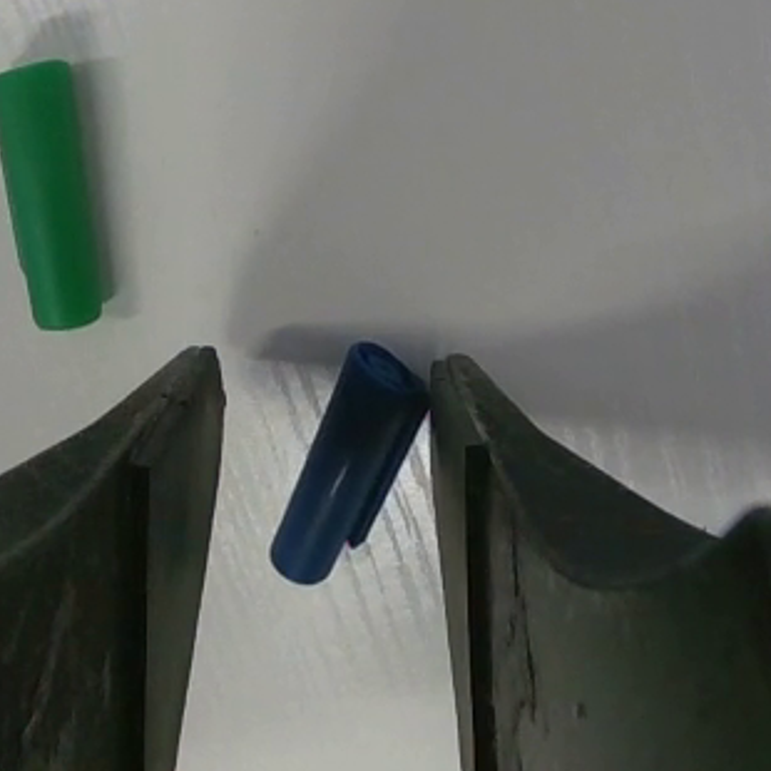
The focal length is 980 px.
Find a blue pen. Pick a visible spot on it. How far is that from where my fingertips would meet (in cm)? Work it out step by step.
Where the fingertips would meet: at (344, 364), depth ≈ 14.9 cm
Blue pen: at (376, 409), depth ≈ 14.7 cm
Forward = object depth - fingertip depth = 14.7 - 14.9 = -0.2 cm
Right of the fingertips ≈ 0.5 cm
Down from the fingertips ≈ 0.6 cm
Distance = √(forward² + right² + down²) = √((-0.2)² + 0.5² + 0.6²) = 0.8 cm
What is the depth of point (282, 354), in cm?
15.6
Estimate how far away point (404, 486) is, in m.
0.159
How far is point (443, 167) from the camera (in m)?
0.141
